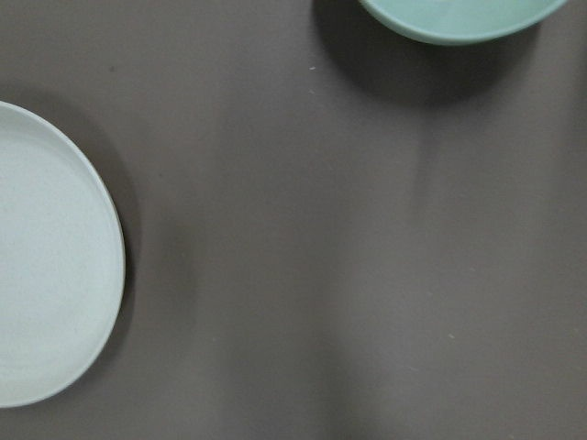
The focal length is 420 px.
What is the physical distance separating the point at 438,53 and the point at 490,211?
0.096 meters

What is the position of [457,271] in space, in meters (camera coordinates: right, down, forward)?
(0.097, 0.032, 0.253)

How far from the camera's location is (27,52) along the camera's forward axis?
0.274 m

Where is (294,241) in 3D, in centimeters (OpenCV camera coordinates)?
(0.0, 1.4, 26.3)

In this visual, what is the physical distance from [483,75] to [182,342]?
0.245 m

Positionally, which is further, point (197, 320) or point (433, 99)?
point (197, 320)

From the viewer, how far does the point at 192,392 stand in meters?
0.277

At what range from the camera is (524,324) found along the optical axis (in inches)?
9.86

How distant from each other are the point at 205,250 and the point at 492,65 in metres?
0.202

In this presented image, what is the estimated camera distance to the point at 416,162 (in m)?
0.250

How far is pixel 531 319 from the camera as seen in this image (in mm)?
250

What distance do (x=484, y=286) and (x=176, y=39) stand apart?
23.9 cm

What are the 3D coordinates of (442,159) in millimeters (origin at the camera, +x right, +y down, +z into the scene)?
(87, -34, 248)

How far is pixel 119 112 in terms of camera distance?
0.269m

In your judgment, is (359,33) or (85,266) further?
(85,266)

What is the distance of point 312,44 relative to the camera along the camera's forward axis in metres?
0.252

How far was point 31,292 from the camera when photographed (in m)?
0.279

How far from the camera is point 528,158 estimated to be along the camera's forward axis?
24.3cm

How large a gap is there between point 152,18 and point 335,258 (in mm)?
187

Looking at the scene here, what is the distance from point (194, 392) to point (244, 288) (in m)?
0.078
